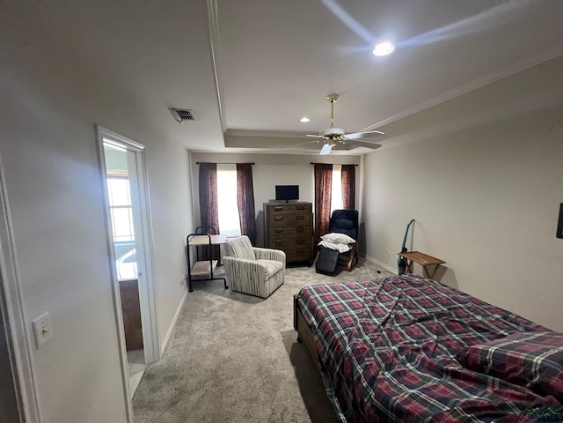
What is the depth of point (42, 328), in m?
0.89
